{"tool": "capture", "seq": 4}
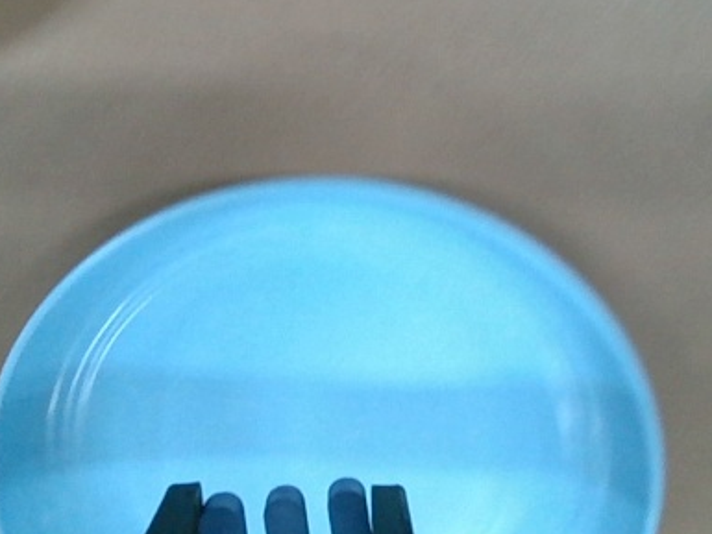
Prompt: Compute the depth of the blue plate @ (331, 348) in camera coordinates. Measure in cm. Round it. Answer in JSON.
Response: {"value_cm": 22}

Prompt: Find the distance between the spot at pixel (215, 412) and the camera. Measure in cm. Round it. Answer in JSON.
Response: {"value_cm": 23}

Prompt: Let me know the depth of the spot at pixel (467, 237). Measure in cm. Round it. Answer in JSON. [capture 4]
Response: {"value_cm": 20}

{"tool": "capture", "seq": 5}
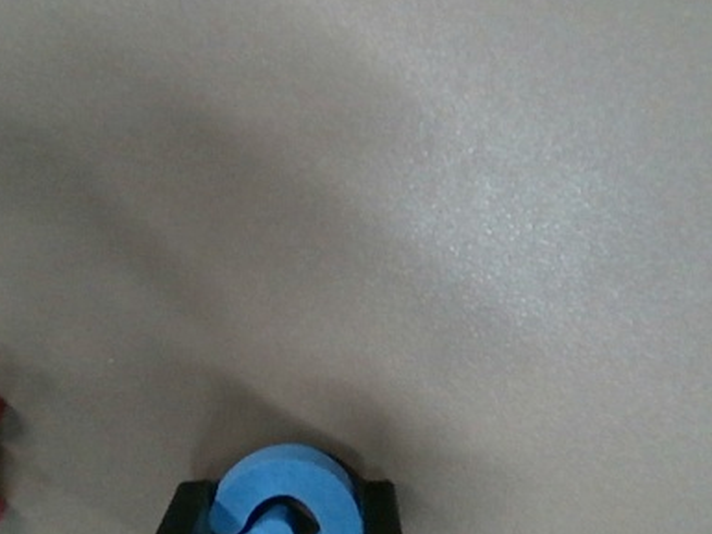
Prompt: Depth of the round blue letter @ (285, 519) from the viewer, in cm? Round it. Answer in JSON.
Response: {"value_cm": 14}

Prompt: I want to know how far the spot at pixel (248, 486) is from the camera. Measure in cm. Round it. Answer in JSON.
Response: {"value_cm": 14}

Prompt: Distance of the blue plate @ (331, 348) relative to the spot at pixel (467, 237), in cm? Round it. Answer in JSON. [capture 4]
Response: {"value_cm": 5}

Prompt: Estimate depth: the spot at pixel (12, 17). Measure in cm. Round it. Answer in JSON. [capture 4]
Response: {"value_cm": 19}

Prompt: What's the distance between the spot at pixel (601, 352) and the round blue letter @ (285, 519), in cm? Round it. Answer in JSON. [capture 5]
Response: {"value_cm": 7}

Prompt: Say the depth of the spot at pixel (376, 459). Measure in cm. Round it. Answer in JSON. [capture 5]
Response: {"value_cm": 15}

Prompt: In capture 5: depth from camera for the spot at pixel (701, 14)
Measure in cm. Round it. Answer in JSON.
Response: {"value_cm": 14}

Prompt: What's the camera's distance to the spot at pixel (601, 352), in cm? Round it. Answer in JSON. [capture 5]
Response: {"value_cm": 15}

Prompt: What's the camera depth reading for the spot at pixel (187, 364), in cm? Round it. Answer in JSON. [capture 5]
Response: {"value_cm": 15}

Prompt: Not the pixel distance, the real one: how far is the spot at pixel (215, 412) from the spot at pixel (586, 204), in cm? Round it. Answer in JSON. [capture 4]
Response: {"value_cm": 13}

